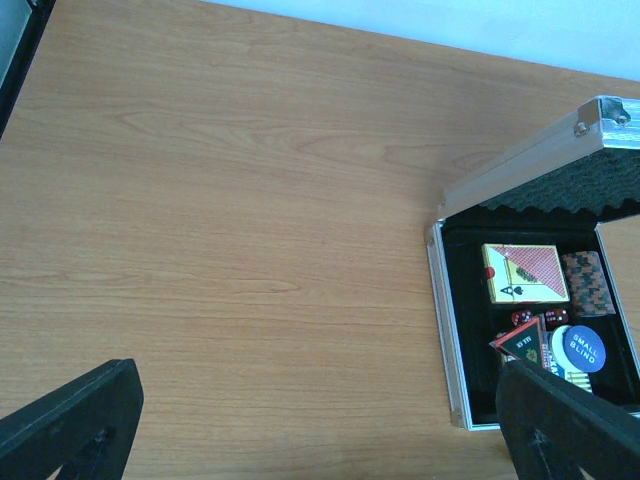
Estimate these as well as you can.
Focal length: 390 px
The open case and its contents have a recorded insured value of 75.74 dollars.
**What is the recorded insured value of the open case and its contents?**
75.74 dollars

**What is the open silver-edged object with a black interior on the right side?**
It is an open hard-sided case holding game items.

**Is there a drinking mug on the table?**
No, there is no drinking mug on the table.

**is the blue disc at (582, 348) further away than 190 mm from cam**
yep

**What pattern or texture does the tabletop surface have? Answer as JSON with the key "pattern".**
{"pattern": "wood grain"}

